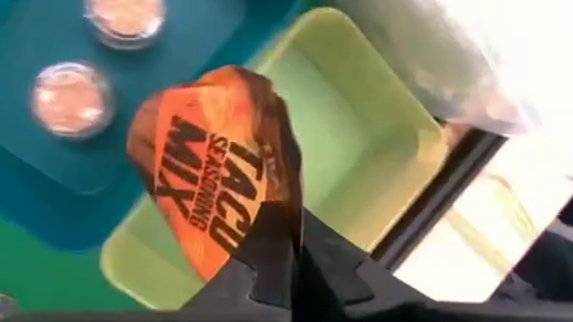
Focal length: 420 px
The actual distance between the spot at pixel (60,175) and the spot at pixel (403,106) is close to 216 mm.
The spot at pixel (397,230) sits 324 mm from the camera.
The z-distance from the camera to the spot at pixel (118,192) is 249 mm.
The segment joining the spot at pixel (9,286) and the spot at pixel (118,192) has a length of 92 mm.
From where the picture was taken, the spot at pixel (448,180) is about 330 mm away.
The spot at pixel (543,171) and the spot at pixel (397,230) are 153 mm apart.
